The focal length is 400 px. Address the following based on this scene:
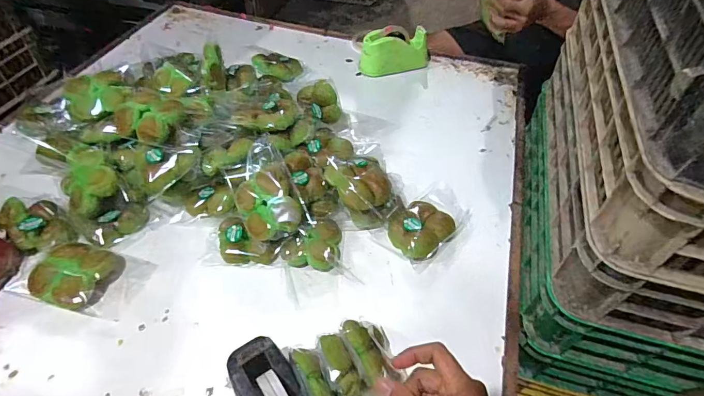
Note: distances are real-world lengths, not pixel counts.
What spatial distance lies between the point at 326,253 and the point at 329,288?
2.42 inches

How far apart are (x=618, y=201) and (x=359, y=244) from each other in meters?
0.434

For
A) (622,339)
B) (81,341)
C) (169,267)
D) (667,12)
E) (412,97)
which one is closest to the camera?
(667,12)

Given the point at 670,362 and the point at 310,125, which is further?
the point at 310,125

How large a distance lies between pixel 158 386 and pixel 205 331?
0.097 meters

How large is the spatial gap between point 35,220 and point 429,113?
0.863 m

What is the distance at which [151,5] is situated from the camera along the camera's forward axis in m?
1.413

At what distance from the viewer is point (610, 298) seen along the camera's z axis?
1.687 ft

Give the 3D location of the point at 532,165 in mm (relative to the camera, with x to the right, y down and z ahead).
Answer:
(382, -68, 845)

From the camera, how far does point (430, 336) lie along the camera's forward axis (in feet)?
2.148

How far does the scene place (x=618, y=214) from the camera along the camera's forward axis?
447mm

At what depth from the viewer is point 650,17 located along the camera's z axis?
1.533 feet

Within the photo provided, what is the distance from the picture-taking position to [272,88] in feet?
3.176

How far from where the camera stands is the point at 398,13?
2.150 metres

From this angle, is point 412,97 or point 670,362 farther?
point 412,97

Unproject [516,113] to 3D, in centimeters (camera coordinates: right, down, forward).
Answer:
(41.6, -21.3, 100.6)

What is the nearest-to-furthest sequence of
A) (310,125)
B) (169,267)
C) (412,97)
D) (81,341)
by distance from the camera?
(81,341) → (169,267) → (310,125) → (412,97)

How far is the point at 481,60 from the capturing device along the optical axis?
1175 millimetres

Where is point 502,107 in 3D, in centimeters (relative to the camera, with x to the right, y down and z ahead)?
(38.9, -23.3, 102.9)

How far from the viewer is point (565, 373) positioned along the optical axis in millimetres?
708

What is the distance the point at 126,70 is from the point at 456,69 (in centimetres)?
85.5

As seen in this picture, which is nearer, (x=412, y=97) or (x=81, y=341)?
(x=81, y=341)

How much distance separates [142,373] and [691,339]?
0.764 metres
